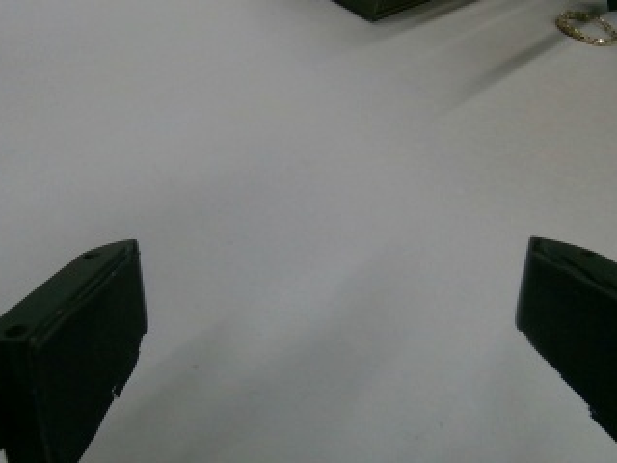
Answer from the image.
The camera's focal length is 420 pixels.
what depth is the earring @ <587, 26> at 32.3 cm
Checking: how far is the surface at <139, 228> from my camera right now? 14.4 cm
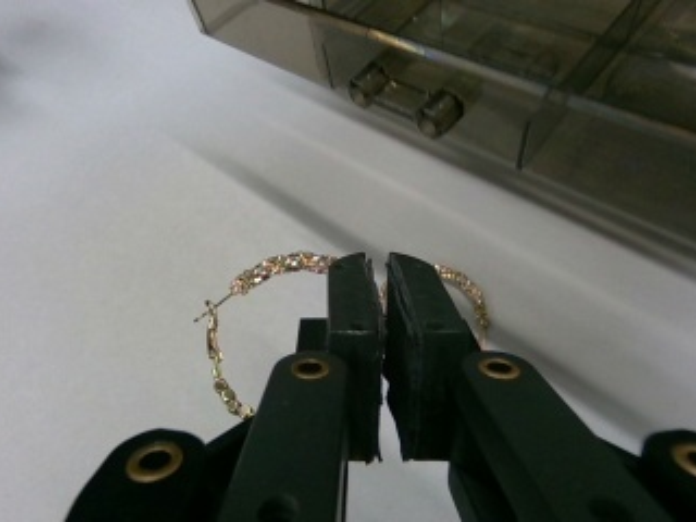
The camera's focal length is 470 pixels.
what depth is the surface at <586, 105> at 10.4 cm
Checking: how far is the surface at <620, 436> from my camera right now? 15.5 cm
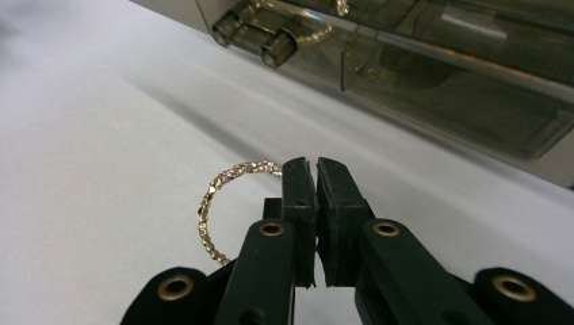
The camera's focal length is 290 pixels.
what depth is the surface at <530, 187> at 14.9 cm
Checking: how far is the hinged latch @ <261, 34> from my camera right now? 10.6 cm
